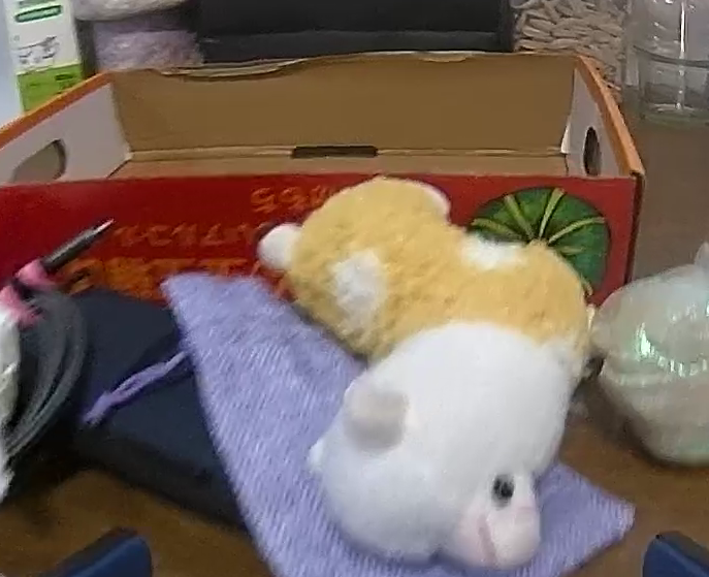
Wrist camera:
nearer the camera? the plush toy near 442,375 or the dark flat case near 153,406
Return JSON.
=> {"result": "plush toy"}
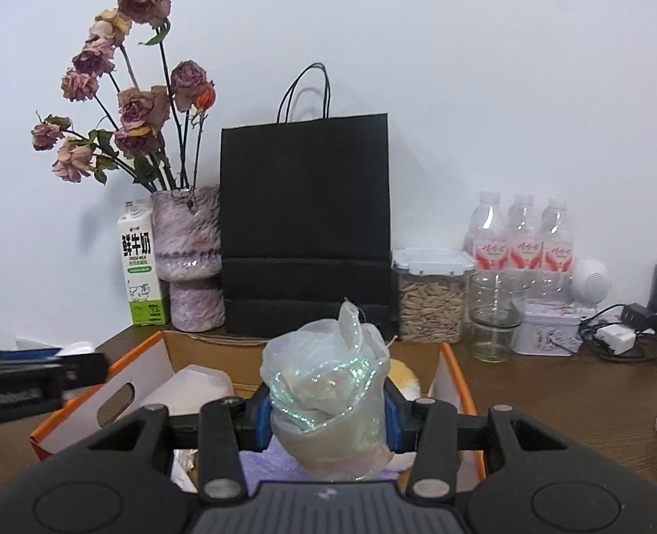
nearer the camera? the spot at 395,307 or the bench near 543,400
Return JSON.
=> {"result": "bench near 543,400"}
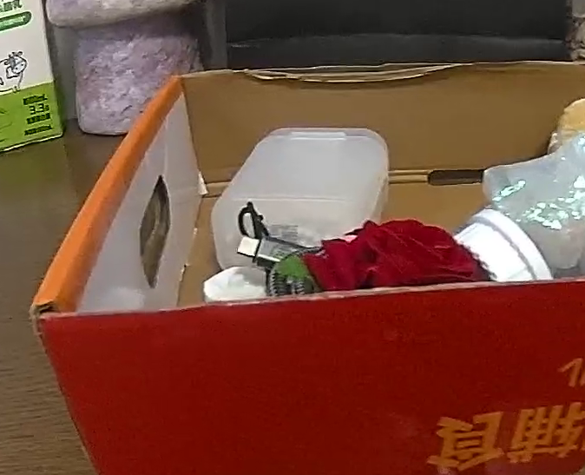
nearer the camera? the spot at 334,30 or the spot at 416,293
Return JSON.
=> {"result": "spot at 416,293"}
